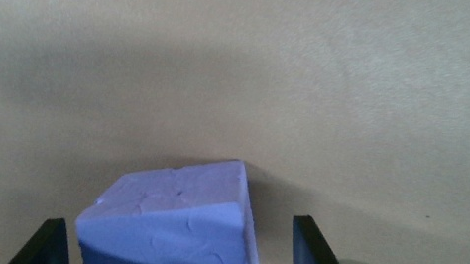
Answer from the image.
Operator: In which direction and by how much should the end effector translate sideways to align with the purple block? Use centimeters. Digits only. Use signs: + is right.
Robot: -0.2
